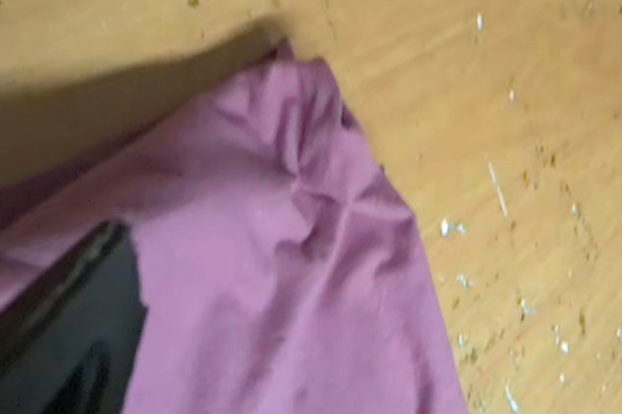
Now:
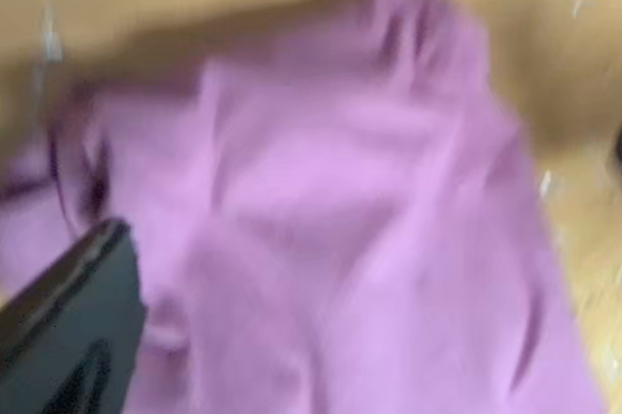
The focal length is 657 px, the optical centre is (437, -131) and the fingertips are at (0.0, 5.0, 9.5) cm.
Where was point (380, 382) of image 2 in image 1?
out of view
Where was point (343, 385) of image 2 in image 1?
out of view
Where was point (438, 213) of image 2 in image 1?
[322, 314]
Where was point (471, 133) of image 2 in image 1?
[355, 219]
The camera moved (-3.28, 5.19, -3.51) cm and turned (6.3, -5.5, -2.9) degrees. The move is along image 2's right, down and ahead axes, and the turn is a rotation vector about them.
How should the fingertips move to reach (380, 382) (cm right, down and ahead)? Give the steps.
Match in image 1: out of view, so can't triangulate
Depth by eye ~ 24.7 cm
Right of the camera ~ -2.2 cm
Down from the camera ~ 18.1 cm
Offset = (right, down, depth) - fingertips = (-2.2, 18.1, 24.7) - (0.0, 5.0, 9.5) = (-2.2, 13.1, 15.2) cm
Between the fingers? no
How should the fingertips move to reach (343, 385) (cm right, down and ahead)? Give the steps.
Match in image 1: out of view, so can't triangulate
Depth by eye ~ 23.9 cm
Right of the camera ~ -3.5 cm
Down from the camera ~ 17.6 cm
Offset = (right, down, depth) - fingertips = (-3.5, 17.6, 23.9) - (0.0, 5.0, 9.5) = (-3.5, 12.6, 14.4) cm
Between the fingers? no
